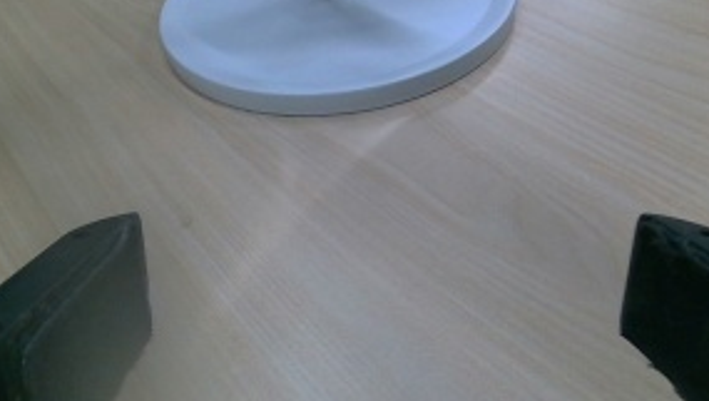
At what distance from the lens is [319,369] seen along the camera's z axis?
0.568ft

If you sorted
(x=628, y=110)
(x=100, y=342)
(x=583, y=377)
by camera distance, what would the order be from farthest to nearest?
1. (x=628, y=110)
2. (x=583, y=377)
3. (x=100, y=342)

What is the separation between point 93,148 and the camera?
10.16 inches

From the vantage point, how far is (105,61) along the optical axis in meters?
0.312

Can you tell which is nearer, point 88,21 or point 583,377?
point 583,377

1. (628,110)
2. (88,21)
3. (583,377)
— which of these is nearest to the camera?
(583,377)

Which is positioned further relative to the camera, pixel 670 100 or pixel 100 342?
pixel 670 100

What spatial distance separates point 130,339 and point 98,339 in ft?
0.036

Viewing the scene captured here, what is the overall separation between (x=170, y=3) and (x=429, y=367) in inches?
10.59

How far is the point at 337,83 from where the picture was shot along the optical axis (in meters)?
0.254

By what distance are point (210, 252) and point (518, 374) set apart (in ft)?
0.390

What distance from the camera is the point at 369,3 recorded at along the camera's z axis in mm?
304

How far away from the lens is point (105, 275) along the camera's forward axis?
7.9 cm

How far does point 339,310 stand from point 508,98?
0.134m

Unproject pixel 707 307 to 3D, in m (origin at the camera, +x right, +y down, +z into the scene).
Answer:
(0.049, 0.015, 0.076)

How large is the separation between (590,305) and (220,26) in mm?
238

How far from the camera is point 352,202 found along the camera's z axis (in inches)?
8.65

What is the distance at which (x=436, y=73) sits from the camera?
0.844 feet

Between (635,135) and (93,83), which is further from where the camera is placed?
(93,83)

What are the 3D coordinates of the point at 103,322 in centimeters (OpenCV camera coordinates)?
(-3.7, 1.8, 7.8)

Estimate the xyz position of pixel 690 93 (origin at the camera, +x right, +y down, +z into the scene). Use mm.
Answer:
(151, -48, 248)

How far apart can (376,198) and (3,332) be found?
0.169 meters

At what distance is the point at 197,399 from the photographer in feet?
0.555
